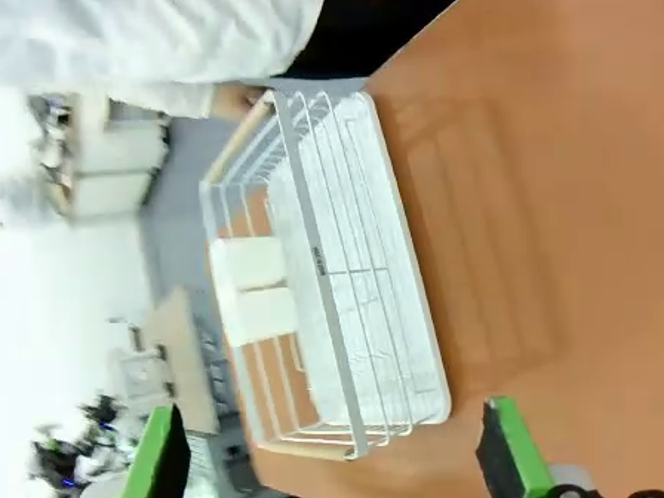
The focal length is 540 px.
Prompt: How far back is the spot at (165,218) relative to the rack located at (328,292), as seen by the camera, in cm? Reply in plain English.
Response: The distance from the camera to the spot at (165,218) minus the distance to the rack located at (328,292) comes out to 426.8 cm.

Prompt: I'd like to know which is nearer the camera: the spot at (639,303) or the spot at (283,14). Reply in plain English.
Response: In this photo, of the spot at (639,303) and the spot at (283,14), the one closer to the camera is the spot at (639,303).

Prompt: Estimate how far from the lens the table located at (608,217) is. Give it in cm. Reply in plain English.
Response: Relative to the camera, the table located at (608,217) sits at a depth of 41.3 cm.

Prompt: Give me the range from the camera to the spot at (633,424). Give it in cm. Reply in plain English.
Response: The estimated depth of the spot at (633,424) from the camera is 39.7 cm.

Prompt: Which one's nearer, the spot at (372,402) or the spot at (264,497)? Reply in plain English.
Response: The nearer to the camera, of the spot at (372,402) and the spot at (264,497), is the spot at (372,402).

Prompt: Give me the depth of the spot at (417,245). Give it in cm. Reply in plain English.
Response: The camera is separated from the spot at (417,245) by 64.2 cm.

